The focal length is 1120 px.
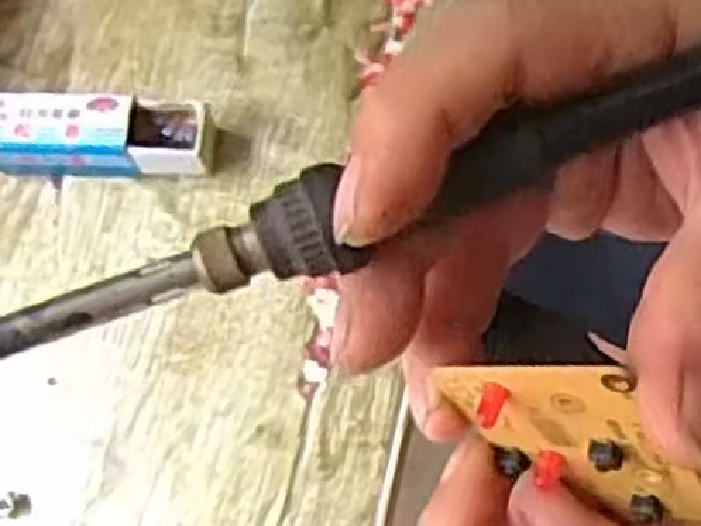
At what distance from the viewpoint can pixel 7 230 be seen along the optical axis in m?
0.400

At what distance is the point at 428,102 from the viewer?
201 mm

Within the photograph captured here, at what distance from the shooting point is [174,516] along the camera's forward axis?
0.354 meters

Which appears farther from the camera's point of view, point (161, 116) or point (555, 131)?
point (161, 116)

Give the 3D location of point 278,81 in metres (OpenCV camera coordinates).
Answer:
(-0.024, -0.063, 0.402)

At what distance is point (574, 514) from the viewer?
246 millimetres

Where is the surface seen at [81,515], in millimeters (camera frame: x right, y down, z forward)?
(-81, 78, 358)

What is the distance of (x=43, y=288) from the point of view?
38.8cm

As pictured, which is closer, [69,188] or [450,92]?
[450,92]

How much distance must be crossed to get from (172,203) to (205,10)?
0.075m

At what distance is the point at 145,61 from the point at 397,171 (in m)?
0.234

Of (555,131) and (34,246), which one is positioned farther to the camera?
(34,246)

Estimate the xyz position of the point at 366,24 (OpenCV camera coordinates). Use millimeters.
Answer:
(6, -84, 407)

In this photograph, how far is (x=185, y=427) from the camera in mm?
365

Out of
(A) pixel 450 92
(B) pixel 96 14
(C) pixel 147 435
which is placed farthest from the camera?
(B) pixel 96 14

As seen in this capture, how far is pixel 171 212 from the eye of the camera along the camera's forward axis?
390mm

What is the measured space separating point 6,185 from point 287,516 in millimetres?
152

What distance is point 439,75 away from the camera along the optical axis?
20.1 cm

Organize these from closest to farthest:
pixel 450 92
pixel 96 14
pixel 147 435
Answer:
pixel 450 92 → pixel 147 435 → pixel 96 14

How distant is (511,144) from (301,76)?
0.628 feet

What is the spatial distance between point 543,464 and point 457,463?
0.064 ft

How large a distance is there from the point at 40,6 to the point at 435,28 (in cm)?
26.1

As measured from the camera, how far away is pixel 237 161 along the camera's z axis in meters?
0.394
